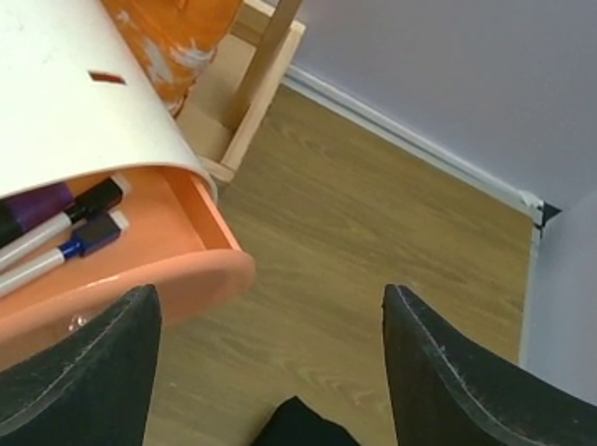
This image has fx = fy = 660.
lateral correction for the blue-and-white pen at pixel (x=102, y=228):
left
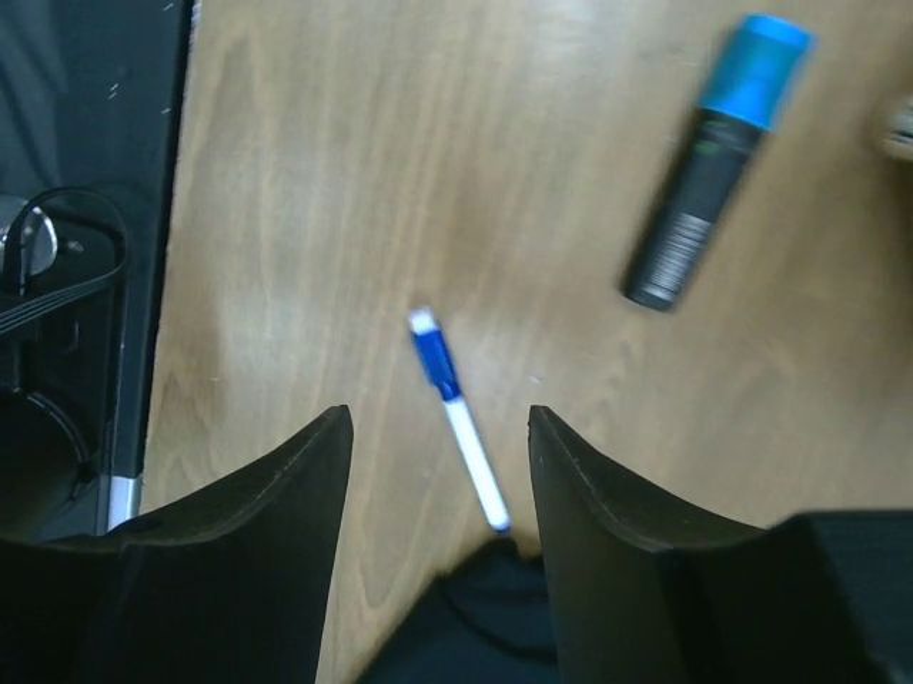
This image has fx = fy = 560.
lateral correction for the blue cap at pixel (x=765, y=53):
right
